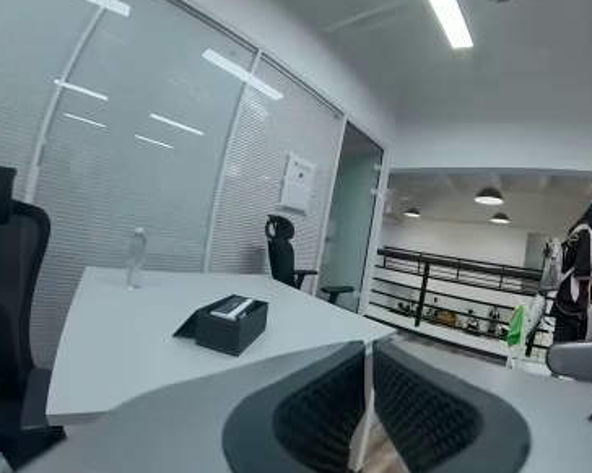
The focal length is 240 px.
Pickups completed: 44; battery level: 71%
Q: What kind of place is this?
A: An office
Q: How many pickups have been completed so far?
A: So far, 44 pickups have been completed.
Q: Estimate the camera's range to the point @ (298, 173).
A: 2.10 m
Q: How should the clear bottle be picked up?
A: Grip it gently around its middle and keep it upright so it doesn't get crushed or tip over.
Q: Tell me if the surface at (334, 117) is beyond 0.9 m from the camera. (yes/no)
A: yes
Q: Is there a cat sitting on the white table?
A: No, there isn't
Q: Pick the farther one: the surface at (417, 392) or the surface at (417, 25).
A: the surface at (417, 25)
